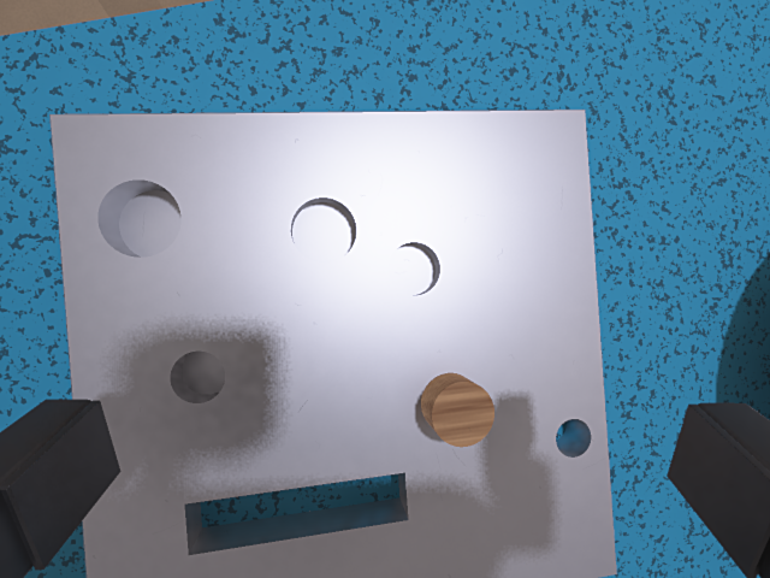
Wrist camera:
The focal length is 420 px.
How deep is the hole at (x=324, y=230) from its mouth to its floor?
About 0.3 inches.
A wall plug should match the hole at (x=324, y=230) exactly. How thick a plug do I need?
About 0.8 inches.
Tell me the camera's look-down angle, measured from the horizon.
About 81°.
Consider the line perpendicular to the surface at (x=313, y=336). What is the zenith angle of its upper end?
About 0°.
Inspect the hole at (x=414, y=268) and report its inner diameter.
About 0.7 inches.
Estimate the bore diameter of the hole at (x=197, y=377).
About 0.6 inches.
